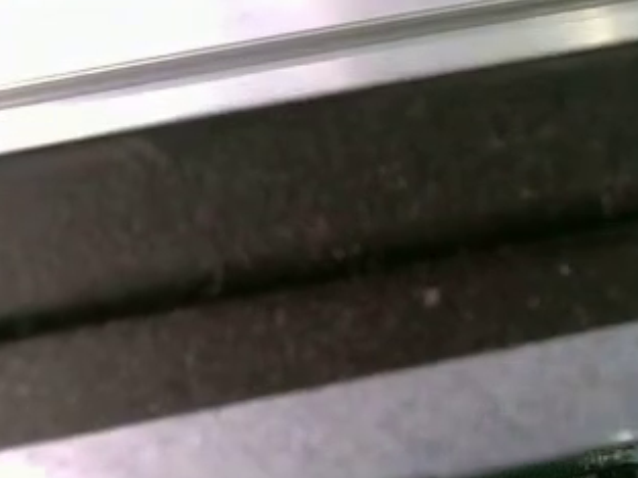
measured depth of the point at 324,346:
3.7 centimetres
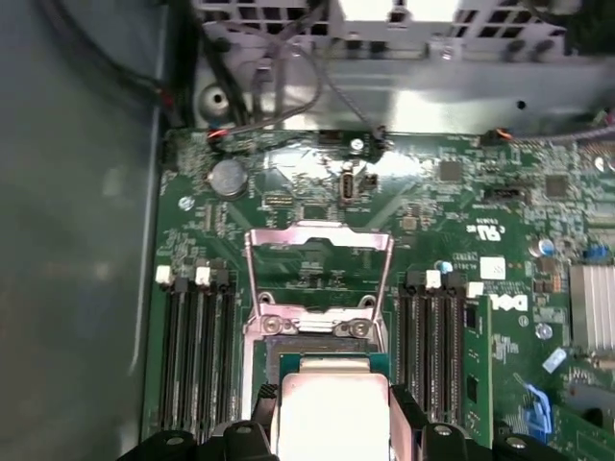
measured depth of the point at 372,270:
20.6 centimetres
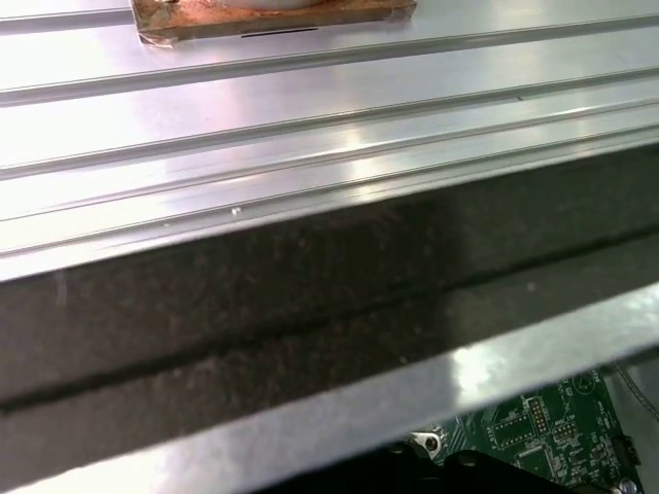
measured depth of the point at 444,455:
17.7 centimetres
